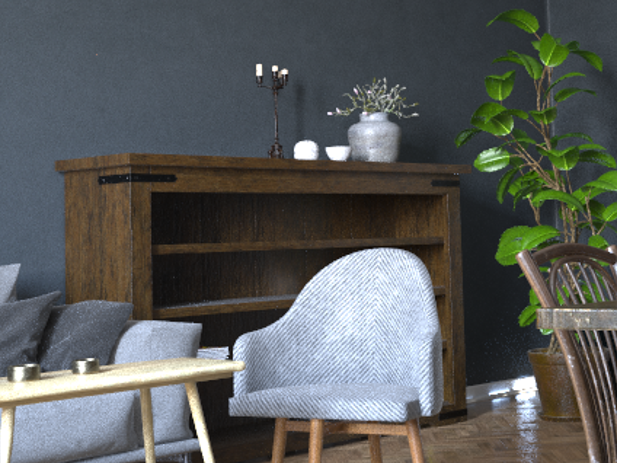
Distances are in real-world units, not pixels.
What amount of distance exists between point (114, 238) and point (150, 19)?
3.37ft

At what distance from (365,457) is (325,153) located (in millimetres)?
1511

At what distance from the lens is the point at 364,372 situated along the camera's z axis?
395 cm

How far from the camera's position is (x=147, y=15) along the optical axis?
5256 mm

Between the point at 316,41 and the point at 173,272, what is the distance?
1.35 metres

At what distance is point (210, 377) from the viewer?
10.7 feet

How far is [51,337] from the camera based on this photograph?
4.15 metres

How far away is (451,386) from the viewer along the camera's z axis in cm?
588

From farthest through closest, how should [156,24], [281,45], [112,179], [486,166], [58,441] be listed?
[486,166], [281,45], [156,24], [112,179], [58,441]

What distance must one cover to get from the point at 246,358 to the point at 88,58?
1.73 meters

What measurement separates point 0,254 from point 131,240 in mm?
495

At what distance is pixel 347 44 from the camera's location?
605 cm

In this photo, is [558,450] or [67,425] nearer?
[67,425]

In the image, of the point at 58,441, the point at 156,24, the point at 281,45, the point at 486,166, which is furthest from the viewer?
the point at 486,166

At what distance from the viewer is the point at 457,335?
5903 mm

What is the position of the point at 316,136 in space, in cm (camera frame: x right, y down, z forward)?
(4, -44, 590)

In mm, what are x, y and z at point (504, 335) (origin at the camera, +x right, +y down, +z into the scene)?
(1038, 553, 6834)

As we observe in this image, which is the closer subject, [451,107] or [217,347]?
[217,347]

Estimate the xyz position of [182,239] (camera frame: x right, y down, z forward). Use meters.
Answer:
(-0.50, 0.03, 5.30)

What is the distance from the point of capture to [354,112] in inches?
239

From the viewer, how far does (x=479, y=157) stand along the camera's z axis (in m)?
6.17

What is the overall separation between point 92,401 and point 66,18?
5.51 ft
